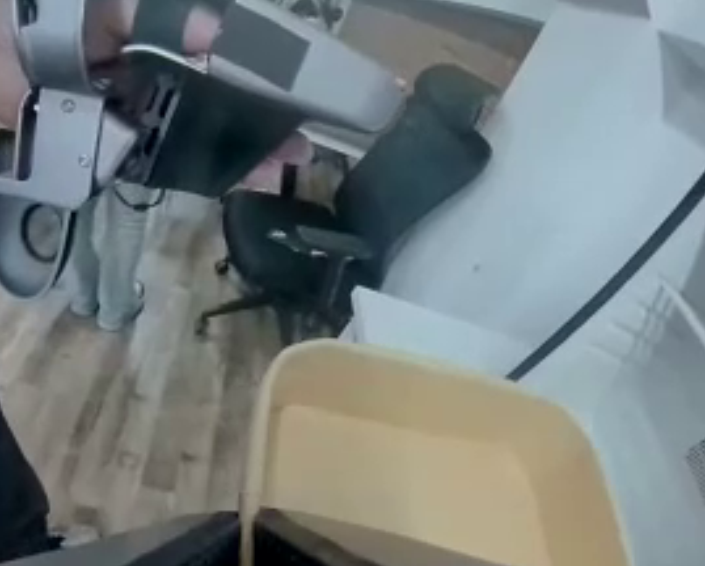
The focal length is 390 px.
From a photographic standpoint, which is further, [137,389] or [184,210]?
[184,210]

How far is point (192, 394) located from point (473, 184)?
3.634 ft

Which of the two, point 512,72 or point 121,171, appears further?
point 512,72

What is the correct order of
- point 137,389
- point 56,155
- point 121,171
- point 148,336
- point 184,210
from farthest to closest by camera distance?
point 184,210, point 148,336, point 137,389, point 121,171, point 56,155

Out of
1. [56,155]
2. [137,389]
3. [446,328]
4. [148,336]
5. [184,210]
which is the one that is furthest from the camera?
[184,210]

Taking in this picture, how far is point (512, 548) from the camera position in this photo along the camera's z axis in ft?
0.508

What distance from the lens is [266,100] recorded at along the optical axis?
0.141 m

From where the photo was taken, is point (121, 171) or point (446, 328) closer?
point (121, 171)

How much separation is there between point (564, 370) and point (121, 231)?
1.134 m

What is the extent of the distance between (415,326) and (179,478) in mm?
804

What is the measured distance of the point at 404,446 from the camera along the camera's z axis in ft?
0.527

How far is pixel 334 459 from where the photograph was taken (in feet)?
0.480

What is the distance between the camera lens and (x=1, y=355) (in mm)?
937

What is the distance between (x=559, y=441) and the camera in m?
0.176

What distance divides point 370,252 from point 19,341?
3.869 ft

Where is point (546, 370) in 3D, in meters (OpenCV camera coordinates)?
(0.275, 0.117, 0.546)

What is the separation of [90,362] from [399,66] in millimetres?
2477

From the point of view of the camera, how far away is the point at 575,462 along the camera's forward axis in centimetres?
17.0

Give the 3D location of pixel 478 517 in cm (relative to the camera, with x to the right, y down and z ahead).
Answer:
(5.8, 9.9, 15.7)

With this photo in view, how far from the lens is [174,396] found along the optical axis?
3.820 feet

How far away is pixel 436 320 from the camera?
2.619ft

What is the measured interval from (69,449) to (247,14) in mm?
1202

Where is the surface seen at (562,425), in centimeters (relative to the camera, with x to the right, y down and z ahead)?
(10.0, 6.4, 17.6)
